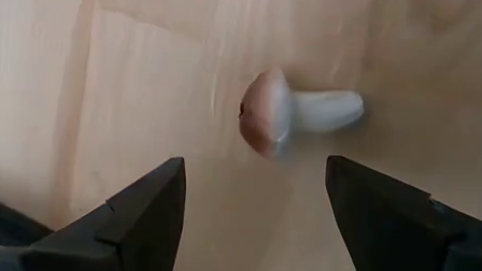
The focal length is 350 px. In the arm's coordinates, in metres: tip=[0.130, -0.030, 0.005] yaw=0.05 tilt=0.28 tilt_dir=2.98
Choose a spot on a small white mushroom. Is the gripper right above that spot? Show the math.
Small white mushroom: at (289, 116)
Spot straight below the gripper: (265, 150)
Offset right in the picture ≈ 0.010 m
Offset up in the picture ≈ 0.019 m
Picture right, in the arm's axes = (cos(yaw), sin(yaw)) = (cos(0.05), sin(0.05)) = (0.999, 0.050)
Picture up, in the arm's axes = (-sin(yaw), cos(yaw)) = (-0.050, 0.999)
Move = offset right · picture right + offset up · picture up = 0.010 · (0.999, 0.050) + 0.019 · (-0.050, 0.999) = (0.009, 0.019) m
Goal = tip + move = (0.130, -0.030) + (0.009, 0.019) = (0.139, -0.011) m
Length of the move = √(0.009² + 0.019²) = 0.021 m
Lined up (within 0.02 m)? 0.021 ≥ 0.02, so no
